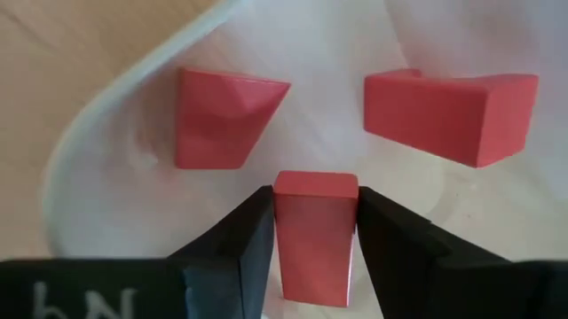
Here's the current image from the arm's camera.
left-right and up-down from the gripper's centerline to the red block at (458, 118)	0.049m to the right, 0.035m up
